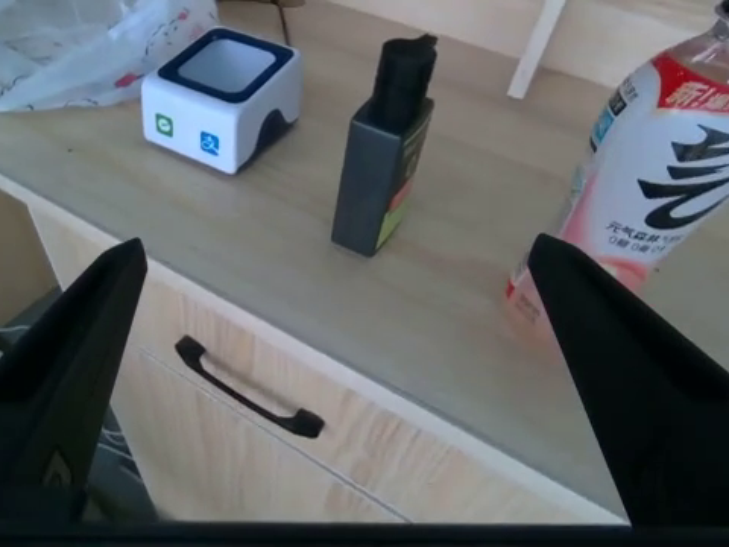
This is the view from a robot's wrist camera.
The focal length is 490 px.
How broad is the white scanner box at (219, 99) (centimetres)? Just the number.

13.0

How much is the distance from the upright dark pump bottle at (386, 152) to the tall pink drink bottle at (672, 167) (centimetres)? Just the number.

13.8

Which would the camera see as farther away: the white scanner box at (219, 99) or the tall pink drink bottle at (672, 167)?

white scanner box

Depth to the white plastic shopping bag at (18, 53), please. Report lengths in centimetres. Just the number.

50.6

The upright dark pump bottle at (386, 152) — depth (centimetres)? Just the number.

28.7

